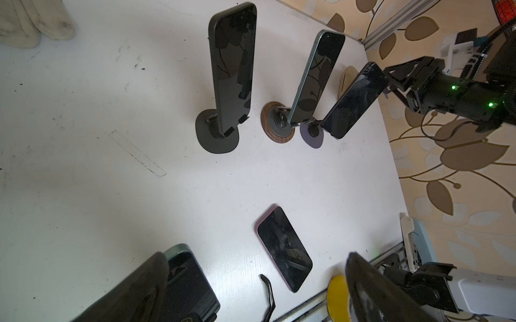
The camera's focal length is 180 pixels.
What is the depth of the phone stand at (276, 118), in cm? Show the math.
Actual span ≈ 9.2 cm
Edges: (273, 101), (281, 143)
Apparent span = sqrt((281 - 273)^2 + (143 - 101)^2) = 43 px
Distance from the camera = focal length * actual span / apparent span = 180 * 9.2 / 43 = 38.5 cm
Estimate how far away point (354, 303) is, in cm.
8.7
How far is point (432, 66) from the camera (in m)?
0.36
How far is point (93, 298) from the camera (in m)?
0.21
